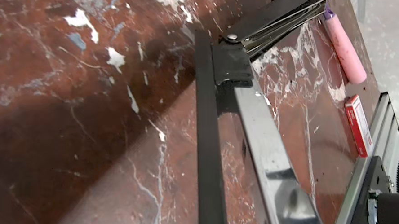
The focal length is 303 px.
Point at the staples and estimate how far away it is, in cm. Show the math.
Location: (357, 125)
Endpoints: (350, 97), (367, 156)
Apparent size = sqrt((367 - 350)^2 + (156 - 97)^2) = 61 px
Actual size: about 7.9 cm
Distance from the camera = focal length * actual size / apparent size = 303 * 7.9 / 61 = 39.2 cm
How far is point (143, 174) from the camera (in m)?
0.16
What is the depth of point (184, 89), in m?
0.19
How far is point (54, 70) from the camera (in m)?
0.13
